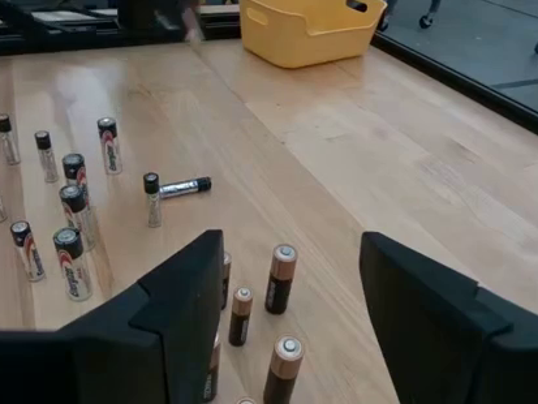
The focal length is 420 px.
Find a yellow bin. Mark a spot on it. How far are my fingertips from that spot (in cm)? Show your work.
Where the fingertips would meet: pixel (296, 244), depth ≈ 10.9 cm
Yellow bin: pixel (302, 24), depth ≈ 53.5 cm
Ahead = object depth - fingertip depth = 53.5 - 10.9 = 42.6 cm
Right of the fingertips ≈ 5.0 cm
Down from the fingertips ≈ -20.7 cm
Straight-line distance = √(ahead² + right² + down²) = √(42.6² + 5.0² + (-20.7)²) = 47.6 cm
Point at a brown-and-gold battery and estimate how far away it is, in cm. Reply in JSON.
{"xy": [283, 265], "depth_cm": 23.4}
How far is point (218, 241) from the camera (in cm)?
9.8
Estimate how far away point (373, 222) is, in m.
0.339
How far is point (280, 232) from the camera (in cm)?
32.0
